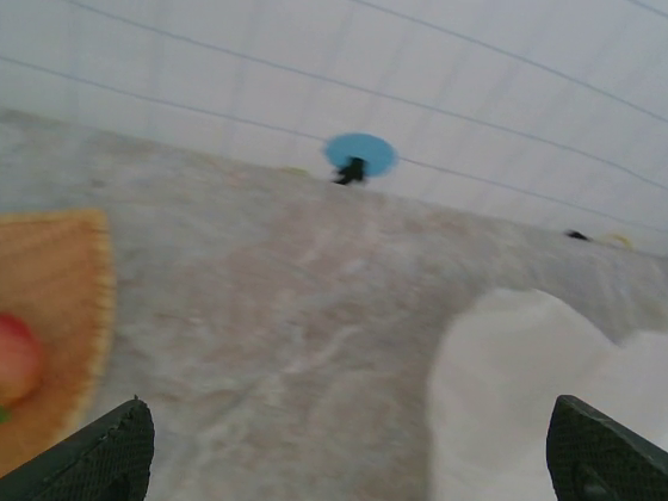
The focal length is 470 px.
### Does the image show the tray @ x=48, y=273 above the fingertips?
yes

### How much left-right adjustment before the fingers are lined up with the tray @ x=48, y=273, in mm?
left by 212 mm

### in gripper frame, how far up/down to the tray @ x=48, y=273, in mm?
down by 85 mm

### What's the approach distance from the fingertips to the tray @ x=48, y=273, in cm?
21.6 cm

